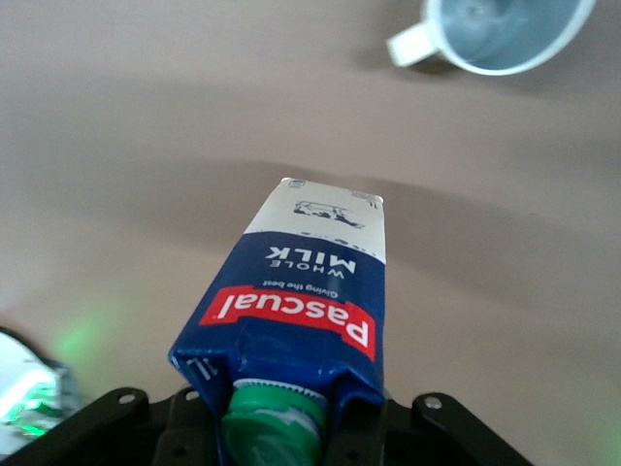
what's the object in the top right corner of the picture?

a white mug

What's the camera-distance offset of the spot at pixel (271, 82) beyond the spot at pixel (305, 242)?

Approx. 7.4 inches

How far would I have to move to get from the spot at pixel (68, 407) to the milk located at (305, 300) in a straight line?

Approx. 26.0 inches

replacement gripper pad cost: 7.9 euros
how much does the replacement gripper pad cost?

the replacement gripper pad costs 7.9 euros.

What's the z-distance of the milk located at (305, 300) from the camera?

Approx. 4.5 inches

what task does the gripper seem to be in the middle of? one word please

pouring

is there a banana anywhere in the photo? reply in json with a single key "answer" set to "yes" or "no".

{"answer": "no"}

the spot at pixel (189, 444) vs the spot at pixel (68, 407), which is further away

The spot at pixel (68, 407)

